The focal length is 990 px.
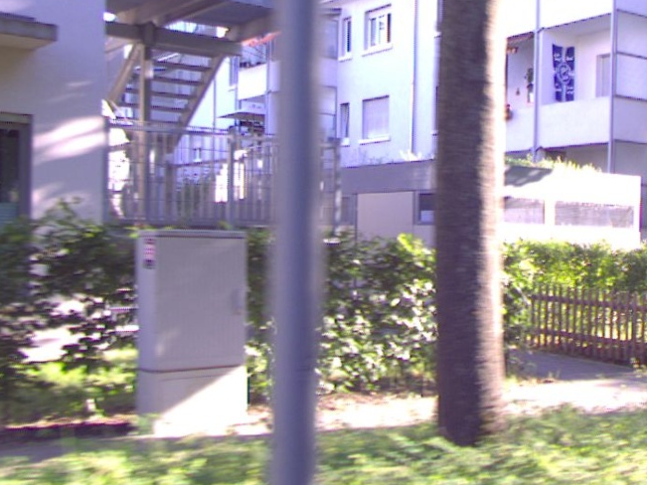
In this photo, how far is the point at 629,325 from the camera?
11.2 metres

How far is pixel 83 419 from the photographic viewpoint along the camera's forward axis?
748 cm

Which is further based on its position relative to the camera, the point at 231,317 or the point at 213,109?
the point at 213,109

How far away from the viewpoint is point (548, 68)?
84.2ft

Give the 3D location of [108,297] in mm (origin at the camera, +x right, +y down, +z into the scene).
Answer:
(-1590, 399, 7619)

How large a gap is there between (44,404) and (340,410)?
7.68 feet

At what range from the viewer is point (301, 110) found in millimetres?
2566

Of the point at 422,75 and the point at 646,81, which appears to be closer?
the point at 646,81

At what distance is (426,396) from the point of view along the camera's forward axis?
28.7ft

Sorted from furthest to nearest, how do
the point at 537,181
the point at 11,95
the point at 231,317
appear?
the point at 537,181 > the point at 11,95 > the point at 231,317

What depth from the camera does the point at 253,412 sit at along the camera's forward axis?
7907mm

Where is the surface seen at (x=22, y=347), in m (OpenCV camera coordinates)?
(-3.14, 1.07, 10.77)

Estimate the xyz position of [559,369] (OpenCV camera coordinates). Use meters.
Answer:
(2.56, 1.32, 10.48)

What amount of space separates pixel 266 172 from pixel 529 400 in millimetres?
6574

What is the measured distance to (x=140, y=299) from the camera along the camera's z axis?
7.39m

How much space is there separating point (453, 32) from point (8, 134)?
27.8 feet

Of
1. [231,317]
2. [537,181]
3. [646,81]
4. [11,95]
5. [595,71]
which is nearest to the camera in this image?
[231,317]

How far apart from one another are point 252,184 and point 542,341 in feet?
13.5

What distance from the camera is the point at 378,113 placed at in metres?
34.8

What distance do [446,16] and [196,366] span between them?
12.4ft

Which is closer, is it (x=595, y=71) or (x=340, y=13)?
(x=340, y=13)

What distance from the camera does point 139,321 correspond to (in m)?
7.38

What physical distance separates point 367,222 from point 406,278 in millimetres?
6475
